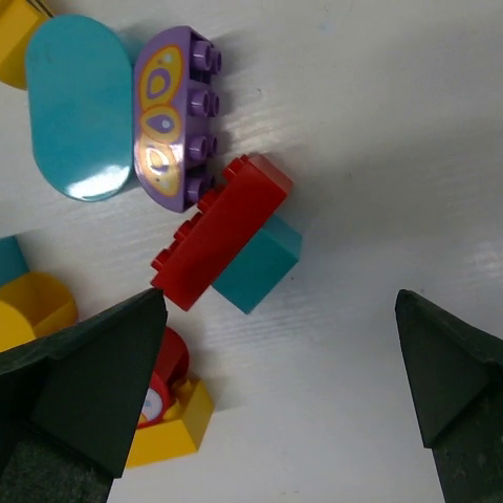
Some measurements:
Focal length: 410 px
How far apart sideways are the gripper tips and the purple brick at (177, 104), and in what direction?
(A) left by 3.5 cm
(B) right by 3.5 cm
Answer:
(A) left by 3.5 cm
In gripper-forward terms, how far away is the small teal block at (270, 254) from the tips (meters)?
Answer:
0.018 m
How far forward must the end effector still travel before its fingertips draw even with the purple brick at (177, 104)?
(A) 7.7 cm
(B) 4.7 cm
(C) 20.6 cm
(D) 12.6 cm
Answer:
(B) 4.7 cm
